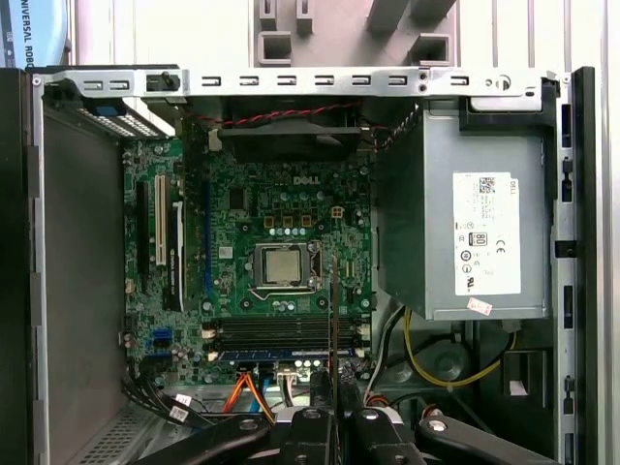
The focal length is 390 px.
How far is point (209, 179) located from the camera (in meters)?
0.379

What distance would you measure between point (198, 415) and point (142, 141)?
25.8cm

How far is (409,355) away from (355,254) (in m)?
0.107

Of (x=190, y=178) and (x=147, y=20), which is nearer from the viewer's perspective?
(x=190, y=178)

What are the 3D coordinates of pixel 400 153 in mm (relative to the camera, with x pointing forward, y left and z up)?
(299, -71, 65)

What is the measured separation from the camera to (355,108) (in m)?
0.241

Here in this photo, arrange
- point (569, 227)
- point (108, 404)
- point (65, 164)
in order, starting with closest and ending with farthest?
point (569, 227), point (65, 164), point (108, 404)

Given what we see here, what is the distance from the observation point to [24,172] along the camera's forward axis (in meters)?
0.223

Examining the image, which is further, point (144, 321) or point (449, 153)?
point (144, 321)

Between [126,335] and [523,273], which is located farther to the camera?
[126,335]

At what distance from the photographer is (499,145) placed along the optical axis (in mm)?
243

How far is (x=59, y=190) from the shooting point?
280 mm

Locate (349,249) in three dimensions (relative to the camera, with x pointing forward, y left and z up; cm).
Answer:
(38.2, -4.0, -1.2)

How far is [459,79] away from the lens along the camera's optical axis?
0.750 feet

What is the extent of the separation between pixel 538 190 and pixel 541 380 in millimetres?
121

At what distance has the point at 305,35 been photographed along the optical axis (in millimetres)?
389

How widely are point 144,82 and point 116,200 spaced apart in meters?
0.179

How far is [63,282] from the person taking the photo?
28.0 cm

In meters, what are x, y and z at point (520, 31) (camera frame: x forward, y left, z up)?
(0.397, -0.222, 0.216)

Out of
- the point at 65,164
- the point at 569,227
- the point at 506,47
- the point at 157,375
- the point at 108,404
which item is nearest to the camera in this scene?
the point at 569,227

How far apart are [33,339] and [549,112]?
0.341 metres

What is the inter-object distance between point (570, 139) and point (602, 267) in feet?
0.266

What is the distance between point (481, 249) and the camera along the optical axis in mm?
243
